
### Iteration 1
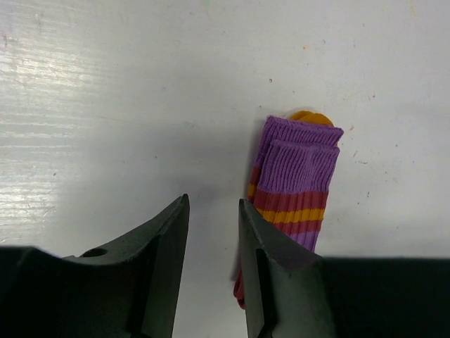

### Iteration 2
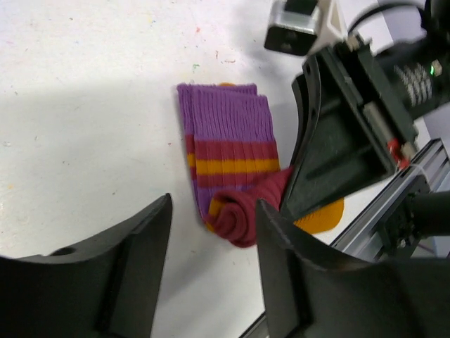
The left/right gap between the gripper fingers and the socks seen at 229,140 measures 0.9 cm right.
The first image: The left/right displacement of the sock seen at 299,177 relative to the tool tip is 6.6 cm right.
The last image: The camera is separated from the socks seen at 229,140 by 21.7 cm.
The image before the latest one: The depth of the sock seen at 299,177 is 22.1 cm.
